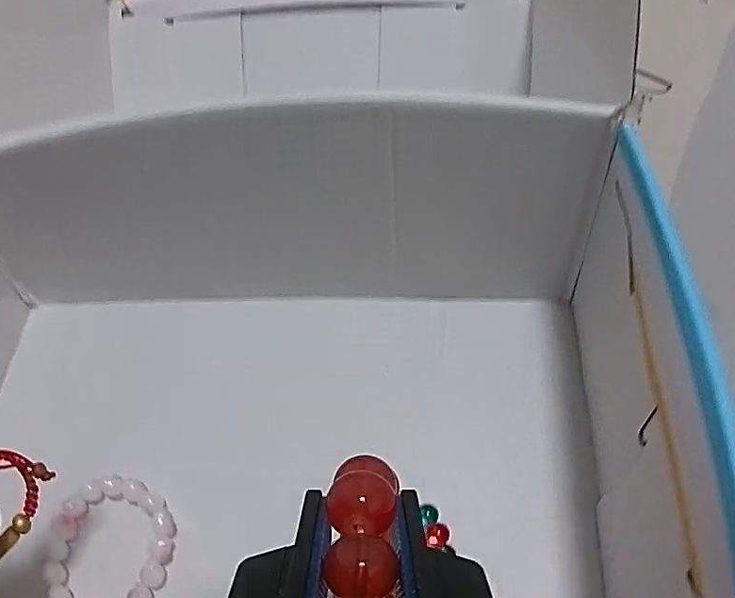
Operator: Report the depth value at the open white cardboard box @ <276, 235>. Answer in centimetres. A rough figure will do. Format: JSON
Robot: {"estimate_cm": 28}
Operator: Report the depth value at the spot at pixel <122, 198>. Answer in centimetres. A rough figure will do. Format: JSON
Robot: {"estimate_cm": 26}
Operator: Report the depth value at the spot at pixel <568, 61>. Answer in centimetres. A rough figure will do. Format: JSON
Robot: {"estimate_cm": 31}
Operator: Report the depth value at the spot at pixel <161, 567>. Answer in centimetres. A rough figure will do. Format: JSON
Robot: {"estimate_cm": 23}
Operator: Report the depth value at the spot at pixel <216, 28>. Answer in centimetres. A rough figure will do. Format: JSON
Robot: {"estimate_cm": 43}
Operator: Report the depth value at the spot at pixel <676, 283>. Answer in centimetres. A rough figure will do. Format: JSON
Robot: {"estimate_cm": 16}
